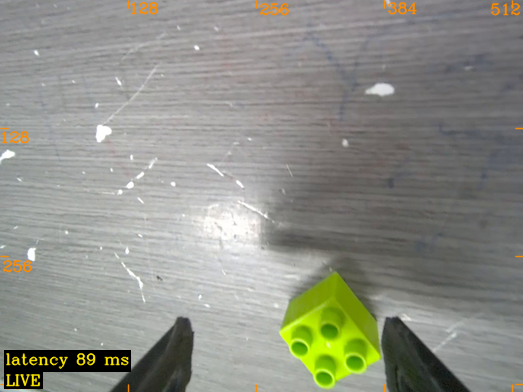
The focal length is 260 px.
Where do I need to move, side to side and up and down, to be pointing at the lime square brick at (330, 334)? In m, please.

Right by 0.014 m, then down by 0.009 m

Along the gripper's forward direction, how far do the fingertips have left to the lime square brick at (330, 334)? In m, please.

0.005 m

